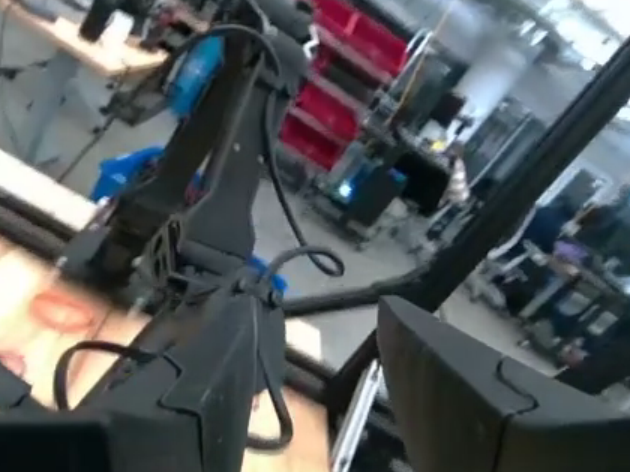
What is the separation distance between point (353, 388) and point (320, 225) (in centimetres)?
323.3

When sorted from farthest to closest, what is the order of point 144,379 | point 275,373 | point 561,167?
point 561,167, point 275,373, point 144,379

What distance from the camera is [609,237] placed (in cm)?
435.7

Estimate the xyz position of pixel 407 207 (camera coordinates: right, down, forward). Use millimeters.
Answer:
(806, -253, 4406)

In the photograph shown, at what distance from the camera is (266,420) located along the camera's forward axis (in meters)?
0.60

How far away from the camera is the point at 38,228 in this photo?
61.0cm

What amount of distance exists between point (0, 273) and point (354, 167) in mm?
3804

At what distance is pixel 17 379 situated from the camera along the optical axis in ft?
0.92

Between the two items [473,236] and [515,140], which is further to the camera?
[515,140]

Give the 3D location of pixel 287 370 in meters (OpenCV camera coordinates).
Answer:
(-0.041, 0.192, 0.691)

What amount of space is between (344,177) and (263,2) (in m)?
3.80

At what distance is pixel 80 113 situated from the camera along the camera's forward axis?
2.92 meters

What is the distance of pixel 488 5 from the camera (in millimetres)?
4236

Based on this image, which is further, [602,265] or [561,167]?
[602,265]

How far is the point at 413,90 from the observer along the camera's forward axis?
14.081ft

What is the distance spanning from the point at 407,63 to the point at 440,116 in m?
0.62

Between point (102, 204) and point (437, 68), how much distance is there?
4076mm

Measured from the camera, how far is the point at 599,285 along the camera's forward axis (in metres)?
4.18

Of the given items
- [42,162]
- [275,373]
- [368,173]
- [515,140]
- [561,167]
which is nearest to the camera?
[275,373]

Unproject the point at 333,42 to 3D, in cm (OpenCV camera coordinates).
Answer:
(14.3, -158.3, 399.3)

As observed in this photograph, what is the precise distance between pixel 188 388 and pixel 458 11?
4790 millimetres

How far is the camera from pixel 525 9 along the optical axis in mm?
4200

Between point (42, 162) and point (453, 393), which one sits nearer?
point (453, 393)
